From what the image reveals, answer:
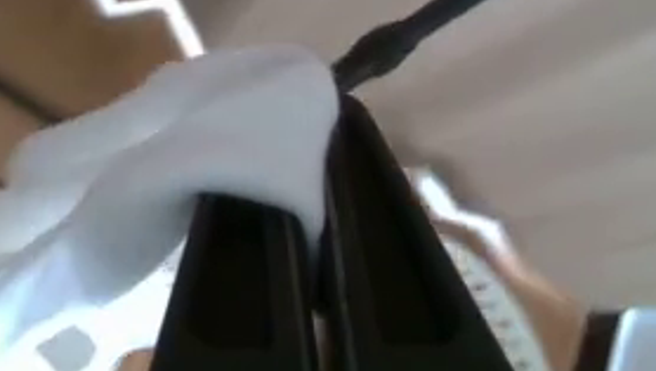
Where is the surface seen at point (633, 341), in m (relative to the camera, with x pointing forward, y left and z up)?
(1.603, -0.589, -0.302)

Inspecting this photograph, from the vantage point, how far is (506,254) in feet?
5.425

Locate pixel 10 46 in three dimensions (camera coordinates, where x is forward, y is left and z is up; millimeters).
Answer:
(1225, 537, 235)

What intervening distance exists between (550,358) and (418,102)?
0.678m

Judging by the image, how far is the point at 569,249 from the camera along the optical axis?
151.9cm

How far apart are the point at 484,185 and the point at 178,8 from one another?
650mm

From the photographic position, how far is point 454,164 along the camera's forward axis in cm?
143.4

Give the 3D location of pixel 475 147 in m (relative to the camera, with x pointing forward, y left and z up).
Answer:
(1.352, -0.245, 0.067)

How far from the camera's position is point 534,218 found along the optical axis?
1.478m

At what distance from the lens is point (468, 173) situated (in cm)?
144.3

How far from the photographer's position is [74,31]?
50.59 inches

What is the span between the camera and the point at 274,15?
4.101ft

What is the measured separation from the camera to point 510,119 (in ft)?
4.054

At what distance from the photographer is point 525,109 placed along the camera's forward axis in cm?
120.2
